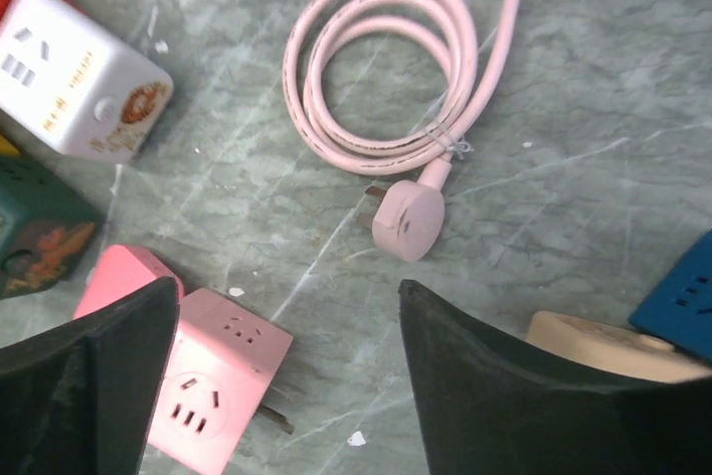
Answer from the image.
Query: Leave the leftmost of the two items and take the other. Which one gets taken, the green cube seen at (1, 224) or the socket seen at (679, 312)?
Result: the socket
Query: Measuring in pixels up from the bottom edge of the photo, is the green cube seen at (1, 224) at a lesser height than the socket?
Result: no
Query: If this image were a map with north pointing down, which of the green cube seen at (1, 224) or the socket would lie further north?
Result: the socket
Query: Putting the pink plug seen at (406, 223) and the socket in a lunchbox without changing their sideways order in the image, on which side does the socket end up: right or left?
Result: right
Query: To centre the green cube seen at (1, 224) by extending the frame, which side should I extend, left or right?
Result: left
